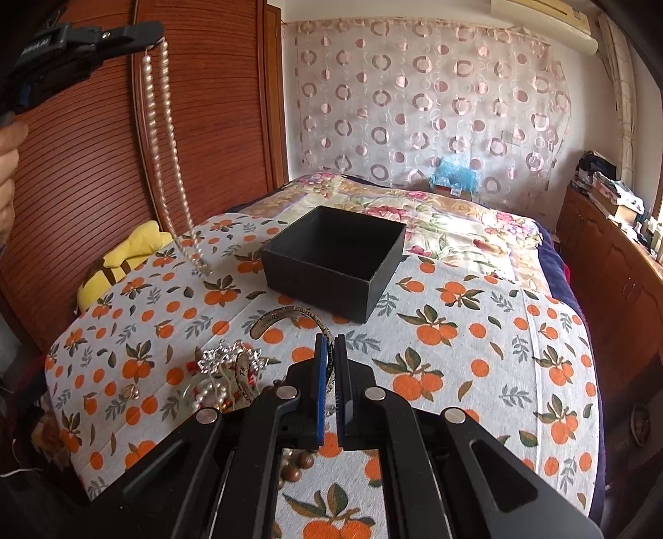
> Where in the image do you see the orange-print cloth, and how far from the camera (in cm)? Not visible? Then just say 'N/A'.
(x=477, y=332), 23.7 cm
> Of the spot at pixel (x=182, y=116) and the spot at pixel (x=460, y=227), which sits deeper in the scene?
the spot at pixel (x=460, y=227)
